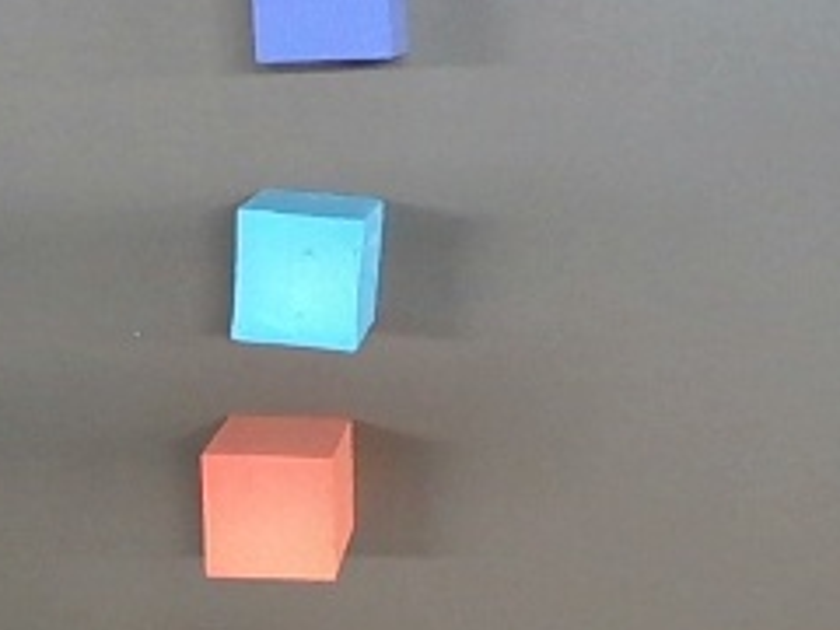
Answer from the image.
For a 10 cm opening, is the orange block at 278,474 narrow enough? Answer: yes
What is the distance between the camera and the orange block at 278,474? Answer in a sentence. Answer: It's 62.3 cm away.
Width across the blue block at 306,246, please. Answer in a sentence. Answer: I'd say 6.3 cm.
